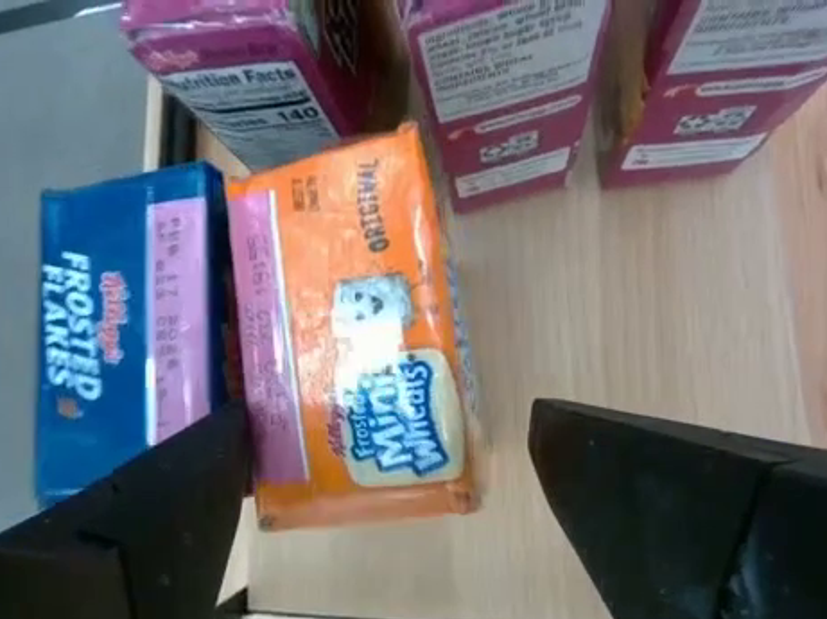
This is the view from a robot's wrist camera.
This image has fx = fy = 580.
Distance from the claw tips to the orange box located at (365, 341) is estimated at 21 millimetres.
